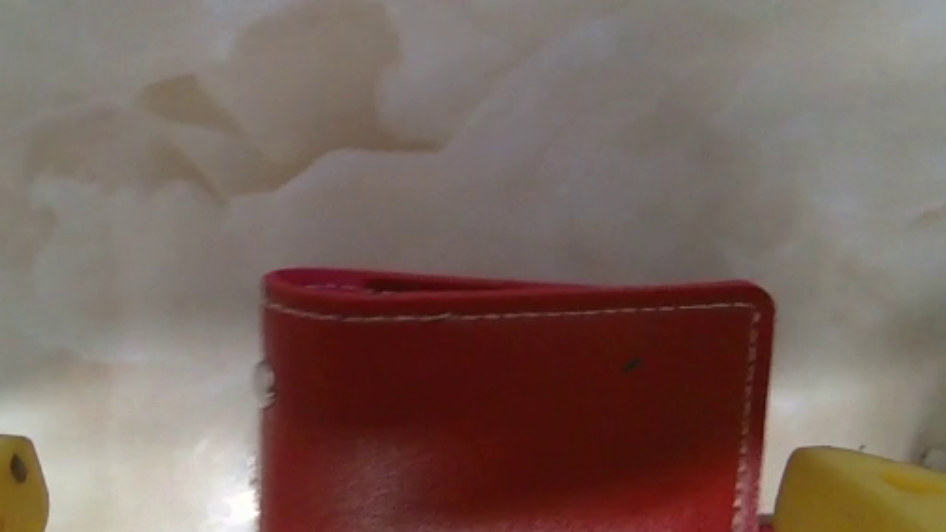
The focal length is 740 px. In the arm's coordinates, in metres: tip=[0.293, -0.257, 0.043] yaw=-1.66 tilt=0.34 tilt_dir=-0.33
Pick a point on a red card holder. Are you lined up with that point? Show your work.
Red card holder: at (512, 467)
Spot straight below the gripper: (405, 445)
Error right in the image ≈ 0.014 m
Error up in the image ≈ -0.004 m
Image right, in the arm's axes = (cos(yaw), sin(yaw)) = (cos(-1.66), sin(-1.66)) = (-0.089, -0.996)
Image up, in the arm's axes = (-sin(yaw), cos(yaw)) = (0.996, -0.089)
Move = error right * image right + error up * image up = 0.014 * (-0.089, -0.996) + (-0.004) * (0.996, -0.089) = (-0.005, -0.014) m
Goal = tip + move = (0.293, -0.257) + (-0.005, -0.014) = (0.288, -0.271) m
Distance to move = sqrt((-0.005)^2 + (-0.014)^2) = 0.015 m
Lined up (within 0.02 m)? 0.015 < 0.02, so yes
